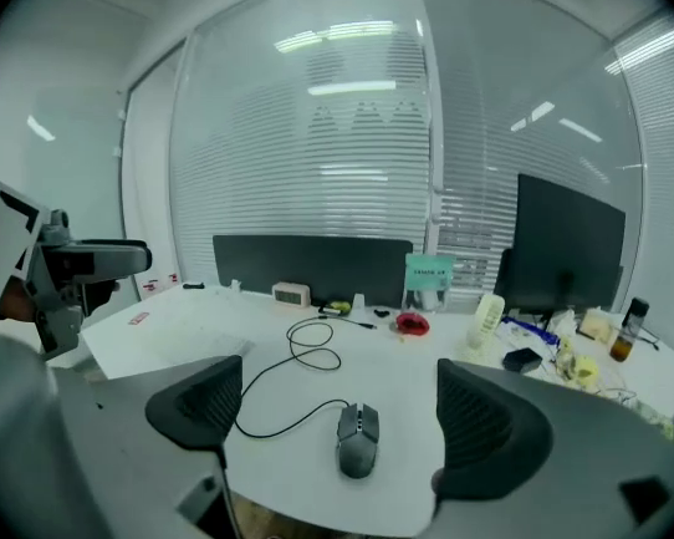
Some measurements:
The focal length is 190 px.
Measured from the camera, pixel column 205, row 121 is 678 mm away.
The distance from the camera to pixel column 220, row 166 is 721 mm.
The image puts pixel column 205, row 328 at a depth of 522 mm.
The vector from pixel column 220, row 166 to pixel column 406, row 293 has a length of 960 mm.
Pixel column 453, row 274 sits 600 mm from the camera.
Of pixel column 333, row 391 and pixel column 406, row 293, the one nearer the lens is pixel column 333, row 391.
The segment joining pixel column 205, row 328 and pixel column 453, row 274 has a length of 853 mm.
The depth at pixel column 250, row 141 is 662 mm.
